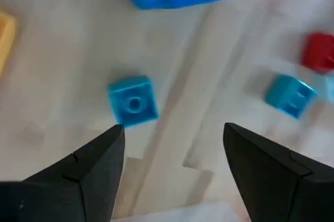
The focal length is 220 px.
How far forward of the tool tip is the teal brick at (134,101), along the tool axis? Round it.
6 cm in the pointing direction.
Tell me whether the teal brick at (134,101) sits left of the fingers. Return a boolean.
true
